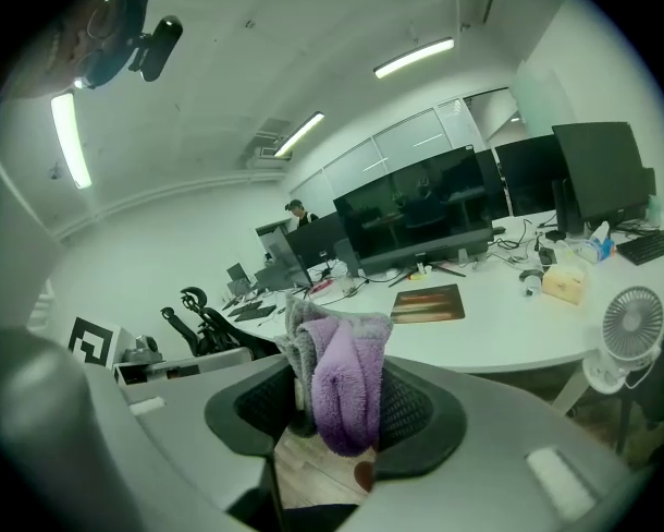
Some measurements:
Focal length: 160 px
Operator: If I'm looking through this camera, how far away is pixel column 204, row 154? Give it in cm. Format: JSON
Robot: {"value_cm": 225.2}
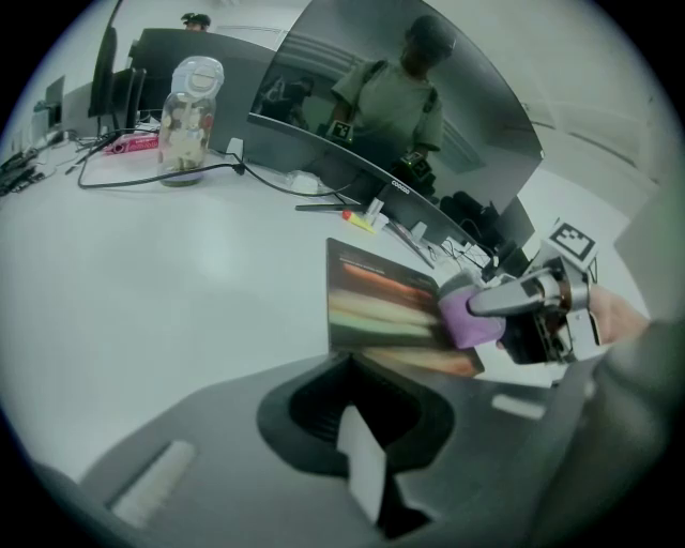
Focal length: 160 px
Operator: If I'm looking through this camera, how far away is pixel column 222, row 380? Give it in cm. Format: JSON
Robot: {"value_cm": 6.9}
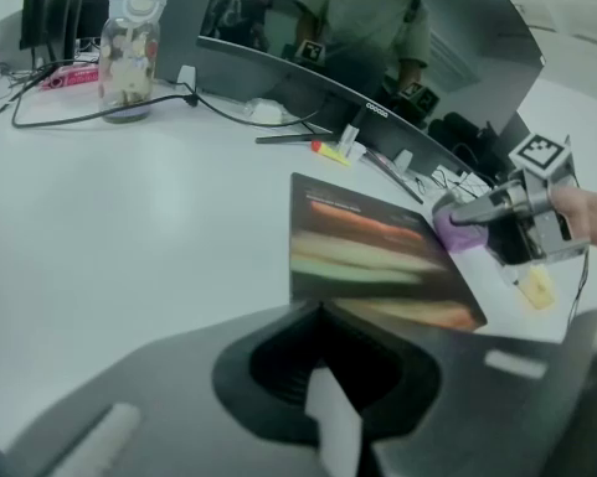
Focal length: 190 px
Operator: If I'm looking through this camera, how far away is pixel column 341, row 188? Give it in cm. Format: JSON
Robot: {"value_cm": 23.6}
